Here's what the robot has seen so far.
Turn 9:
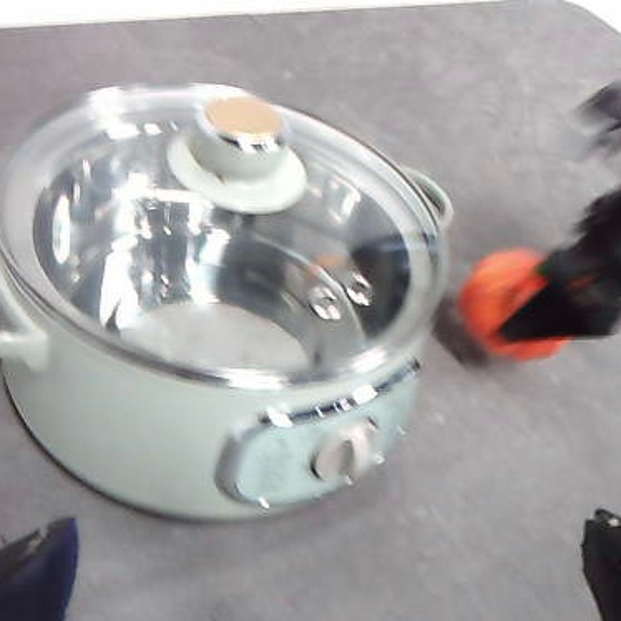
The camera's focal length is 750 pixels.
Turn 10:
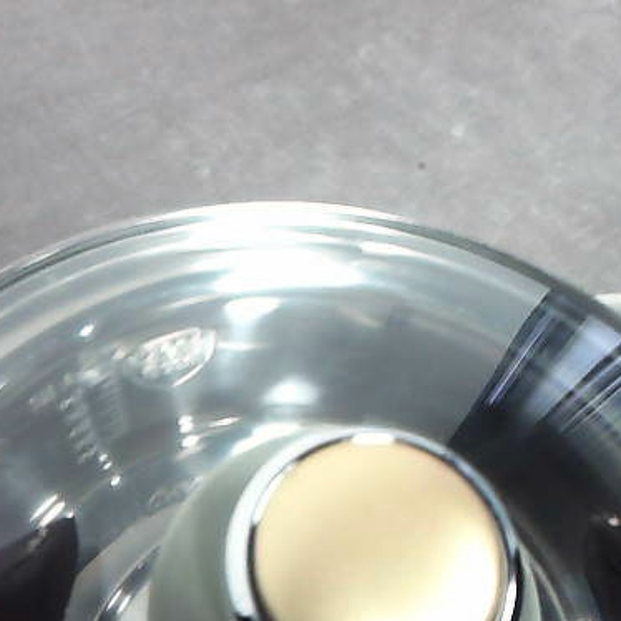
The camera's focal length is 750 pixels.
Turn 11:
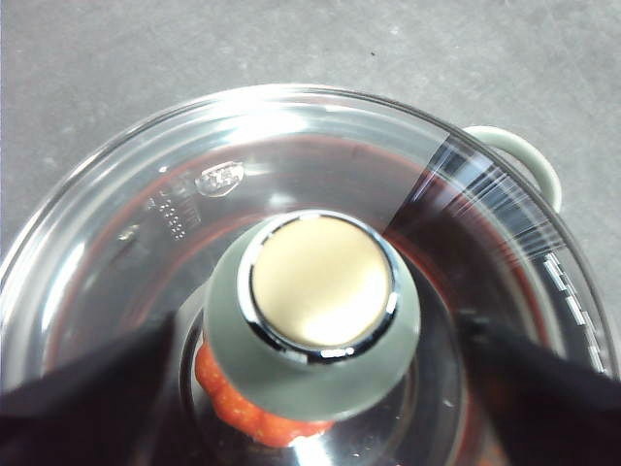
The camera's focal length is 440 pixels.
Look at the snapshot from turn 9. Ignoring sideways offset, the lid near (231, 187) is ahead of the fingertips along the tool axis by 10.4 in.
